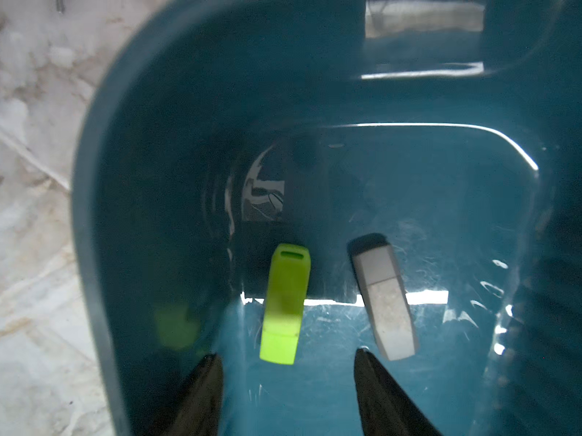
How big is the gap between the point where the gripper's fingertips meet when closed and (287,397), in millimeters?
59

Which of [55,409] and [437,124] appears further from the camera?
[55,409]

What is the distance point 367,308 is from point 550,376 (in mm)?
84

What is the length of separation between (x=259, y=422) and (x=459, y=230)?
0.14 meters

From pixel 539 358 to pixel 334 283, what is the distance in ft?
0.33

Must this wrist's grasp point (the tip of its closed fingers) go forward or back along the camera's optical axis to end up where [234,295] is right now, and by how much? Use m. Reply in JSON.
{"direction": "forward", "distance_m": 0.027}

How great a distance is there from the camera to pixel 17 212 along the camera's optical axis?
0.405ft

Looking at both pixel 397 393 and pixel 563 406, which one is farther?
pixel 563 406

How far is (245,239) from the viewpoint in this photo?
116 mm

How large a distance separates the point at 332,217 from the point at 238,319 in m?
0.07

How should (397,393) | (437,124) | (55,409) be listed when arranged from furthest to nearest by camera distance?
(55,409) > (437,124) > (397,393)

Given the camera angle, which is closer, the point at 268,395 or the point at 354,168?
the point at 354,168

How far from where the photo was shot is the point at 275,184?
4.29 inches

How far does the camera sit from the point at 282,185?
109mm

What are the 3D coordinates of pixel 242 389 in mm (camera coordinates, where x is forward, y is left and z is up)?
(133, 27, -90)

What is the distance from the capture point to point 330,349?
127 mm

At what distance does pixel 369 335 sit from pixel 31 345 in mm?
195

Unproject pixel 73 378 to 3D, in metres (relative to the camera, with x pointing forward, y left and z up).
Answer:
(0.146, 0.133, -0.092)

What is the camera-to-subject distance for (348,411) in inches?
5.33

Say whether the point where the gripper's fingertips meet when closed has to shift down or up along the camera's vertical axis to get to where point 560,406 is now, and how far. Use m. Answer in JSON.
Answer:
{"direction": "down", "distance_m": 0.023}

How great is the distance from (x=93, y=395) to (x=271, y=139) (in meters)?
0.18

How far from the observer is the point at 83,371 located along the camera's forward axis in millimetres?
144

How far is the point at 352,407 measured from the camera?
13.5 centimetres

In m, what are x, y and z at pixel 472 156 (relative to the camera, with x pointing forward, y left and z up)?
(0.099, -0.073, 0.023)

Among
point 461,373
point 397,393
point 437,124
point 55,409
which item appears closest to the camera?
point 397,393

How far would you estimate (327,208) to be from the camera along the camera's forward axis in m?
0.11

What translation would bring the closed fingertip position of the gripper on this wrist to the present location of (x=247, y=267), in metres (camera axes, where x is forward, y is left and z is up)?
(0.025, 0.021, 0.030)
